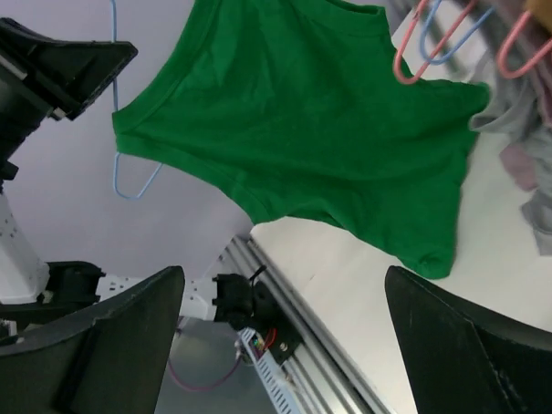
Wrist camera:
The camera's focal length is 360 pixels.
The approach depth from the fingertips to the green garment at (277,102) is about twenty-nine centimetres.
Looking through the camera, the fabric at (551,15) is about twenty-three centimetres away.
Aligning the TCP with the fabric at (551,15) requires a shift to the right.
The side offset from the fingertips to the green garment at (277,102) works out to one centimetre left.
